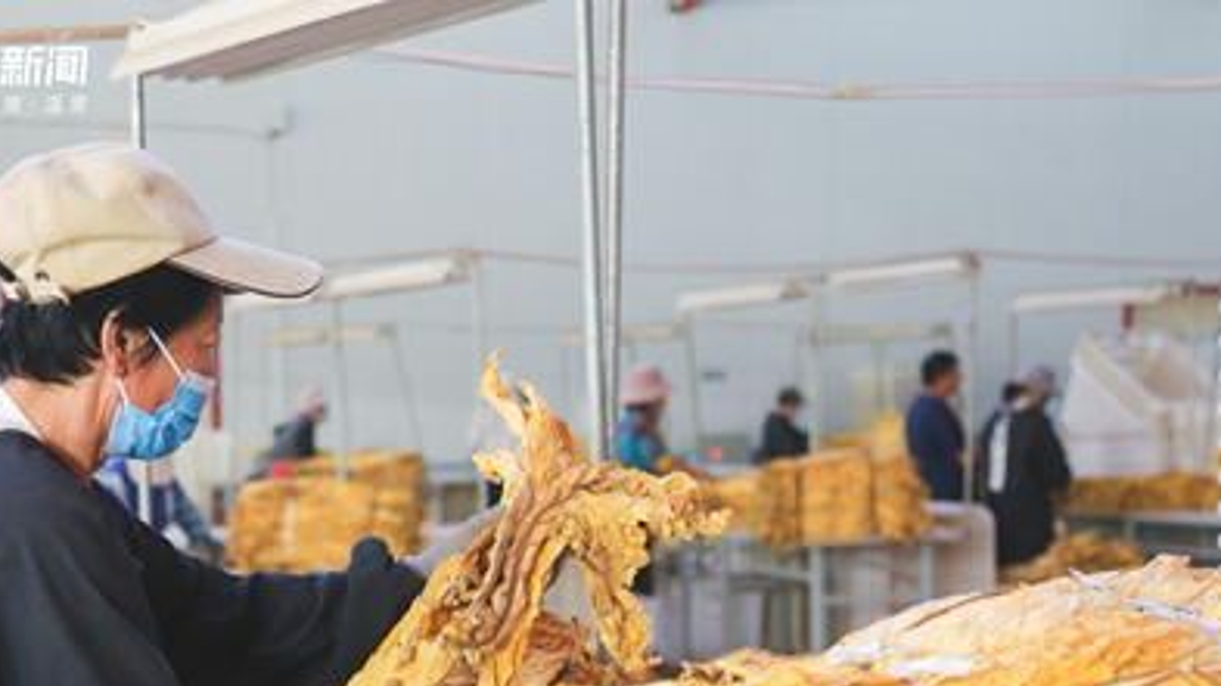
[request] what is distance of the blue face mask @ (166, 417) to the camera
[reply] Looks like 1.85 meters.
